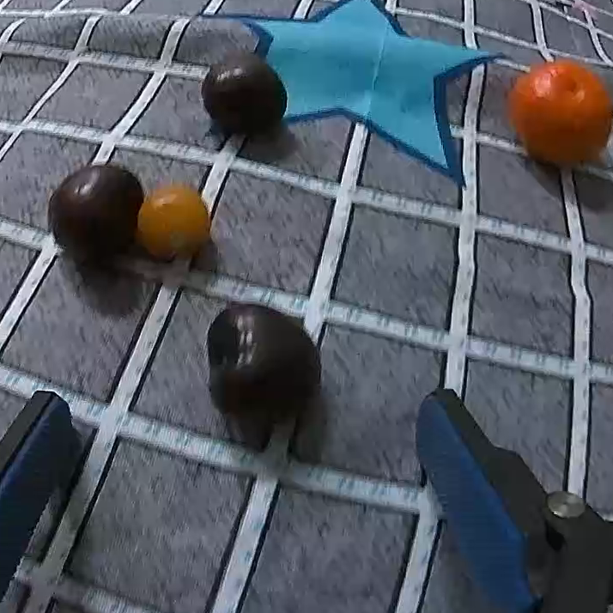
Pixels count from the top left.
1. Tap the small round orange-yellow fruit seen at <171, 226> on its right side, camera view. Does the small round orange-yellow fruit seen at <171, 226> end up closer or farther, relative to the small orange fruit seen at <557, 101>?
farther
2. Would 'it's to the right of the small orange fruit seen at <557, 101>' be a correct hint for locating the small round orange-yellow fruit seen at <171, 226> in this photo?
no
